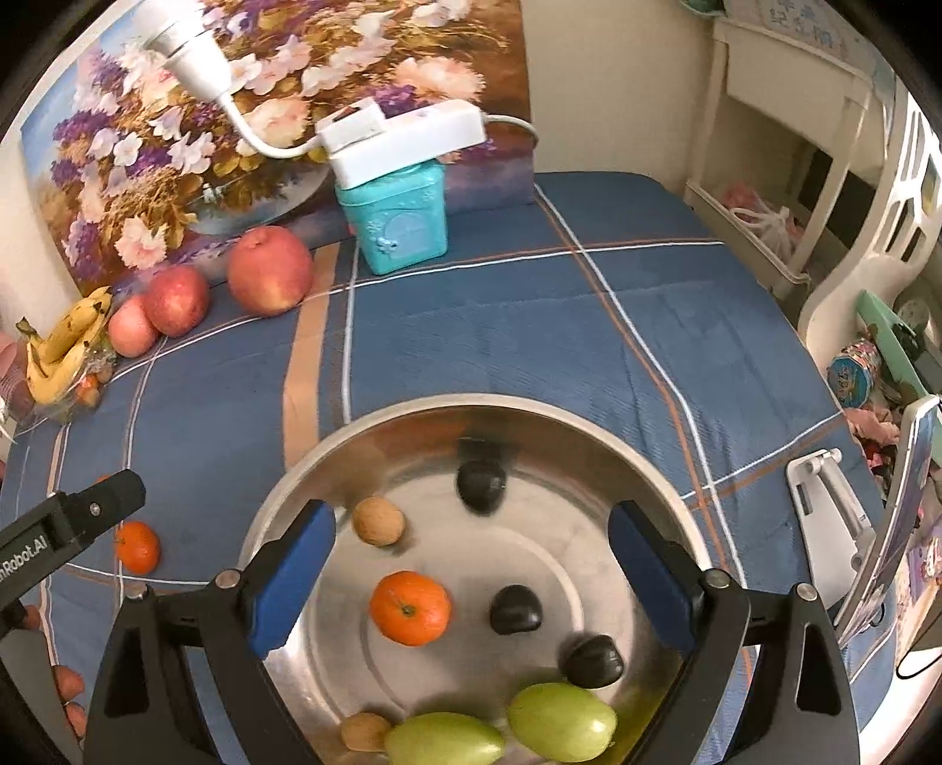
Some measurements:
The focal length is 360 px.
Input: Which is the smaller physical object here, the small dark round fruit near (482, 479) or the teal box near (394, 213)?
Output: small dark round fruit
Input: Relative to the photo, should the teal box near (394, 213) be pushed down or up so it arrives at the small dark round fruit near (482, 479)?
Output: down
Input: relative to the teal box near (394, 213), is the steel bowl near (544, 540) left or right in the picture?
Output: right
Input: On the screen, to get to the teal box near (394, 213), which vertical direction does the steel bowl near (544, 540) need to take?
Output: up
